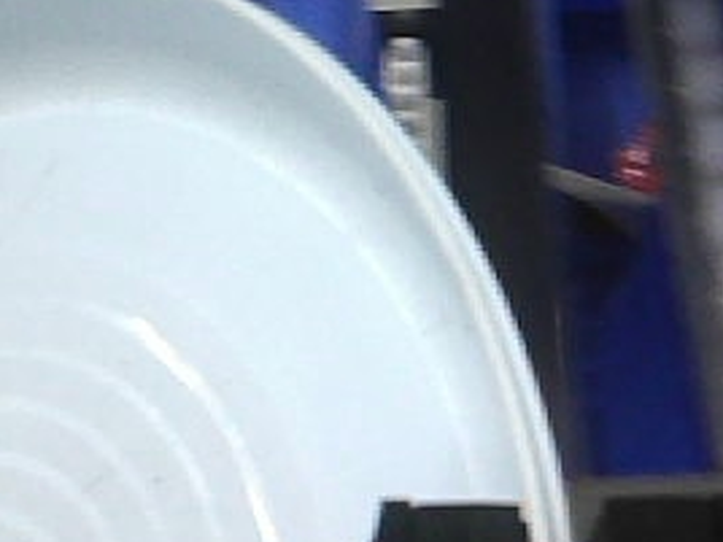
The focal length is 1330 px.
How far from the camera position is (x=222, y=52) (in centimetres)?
17.3

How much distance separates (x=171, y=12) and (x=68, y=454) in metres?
0.06

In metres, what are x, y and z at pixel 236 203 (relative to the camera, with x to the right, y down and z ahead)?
(-0.016, -0.009, 0.174)

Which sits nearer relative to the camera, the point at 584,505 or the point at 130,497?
the point at 130,497

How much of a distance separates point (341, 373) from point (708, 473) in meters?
0.30

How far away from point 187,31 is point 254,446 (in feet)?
0.18

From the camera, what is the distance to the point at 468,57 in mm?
550

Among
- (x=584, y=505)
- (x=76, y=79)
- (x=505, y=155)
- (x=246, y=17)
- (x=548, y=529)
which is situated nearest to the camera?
(x=548, y=529)

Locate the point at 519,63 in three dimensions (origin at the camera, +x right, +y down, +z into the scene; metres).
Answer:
(0.064, -0.086, 0.546)

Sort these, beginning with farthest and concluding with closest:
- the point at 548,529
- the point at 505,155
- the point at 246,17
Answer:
1. the point at 505,155
2. the point at 246,17
3. the point at 548,529

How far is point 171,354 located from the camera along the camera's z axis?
0.17 m

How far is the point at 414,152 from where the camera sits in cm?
15.2

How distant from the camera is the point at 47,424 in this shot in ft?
0.59

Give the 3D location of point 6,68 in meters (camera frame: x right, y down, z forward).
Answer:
(-0.048, -0.028, 0.193)

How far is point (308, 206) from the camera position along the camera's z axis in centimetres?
16.8

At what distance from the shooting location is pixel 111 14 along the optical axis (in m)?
0.18

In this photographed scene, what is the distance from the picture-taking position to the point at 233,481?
16.7 cm

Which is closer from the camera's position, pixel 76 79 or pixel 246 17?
pixel 246 17

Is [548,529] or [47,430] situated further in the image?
[47,430]

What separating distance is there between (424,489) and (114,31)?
77mm

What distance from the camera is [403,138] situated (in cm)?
15.3

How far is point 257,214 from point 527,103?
1.213ft
